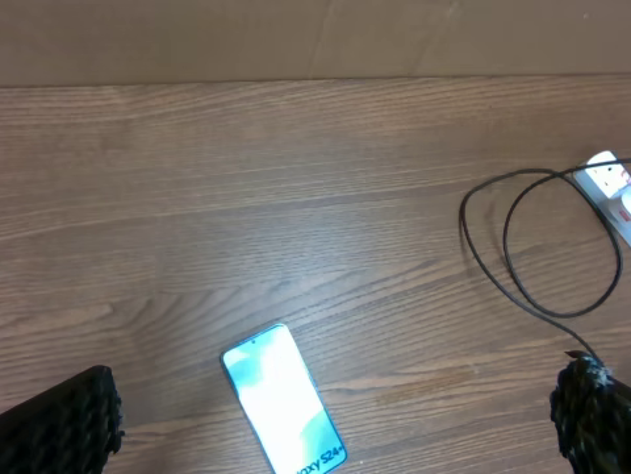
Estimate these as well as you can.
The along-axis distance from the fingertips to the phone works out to 26.7 centimetres.
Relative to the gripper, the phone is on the left.
